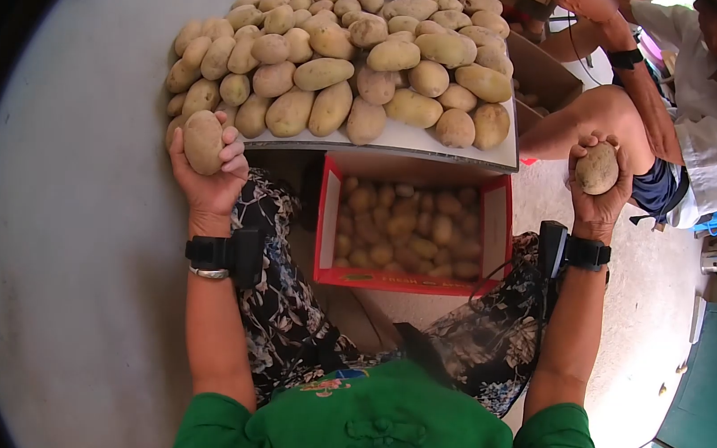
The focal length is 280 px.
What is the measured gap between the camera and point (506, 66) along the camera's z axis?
347 mm

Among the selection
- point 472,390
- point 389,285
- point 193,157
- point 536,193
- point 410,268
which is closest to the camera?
point 193,157

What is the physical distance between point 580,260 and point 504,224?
10.91 inches

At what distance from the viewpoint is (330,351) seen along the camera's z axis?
36.4 centimetres

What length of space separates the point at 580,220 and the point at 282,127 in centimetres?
40.2

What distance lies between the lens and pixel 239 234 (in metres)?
0.285

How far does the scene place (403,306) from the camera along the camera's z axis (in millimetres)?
727

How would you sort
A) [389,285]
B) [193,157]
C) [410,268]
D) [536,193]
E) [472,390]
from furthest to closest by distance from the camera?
[536,193] > [410,268] > [389,285] > [472,390] > [193,157]

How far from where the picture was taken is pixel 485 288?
43.9 centimetres

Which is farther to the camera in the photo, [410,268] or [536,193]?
[536,193]

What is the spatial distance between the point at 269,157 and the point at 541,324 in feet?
2.363

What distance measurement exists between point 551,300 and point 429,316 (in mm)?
461

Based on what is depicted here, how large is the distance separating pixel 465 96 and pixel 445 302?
556 mm

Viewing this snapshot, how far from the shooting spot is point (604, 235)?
0.224 metres

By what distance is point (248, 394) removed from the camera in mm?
250

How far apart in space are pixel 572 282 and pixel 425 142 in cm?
27.3

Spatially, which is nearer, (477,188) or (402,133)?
(402,133)

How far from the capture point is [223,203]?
28.8 centimetres

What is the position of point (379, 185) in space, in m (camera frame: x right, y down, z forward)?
(0.053, -0.098, 0.691)

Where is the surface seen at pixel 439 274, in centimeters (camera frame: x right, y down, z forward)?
(18.7, 11.6, 61.1)

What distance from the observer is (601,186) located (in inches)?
8.16

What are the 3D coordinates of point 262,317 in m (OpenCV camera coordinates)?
(-0.129, 0.120, 0.332)

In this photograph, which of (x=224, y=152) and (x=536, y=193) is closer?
(x=224, y=152)
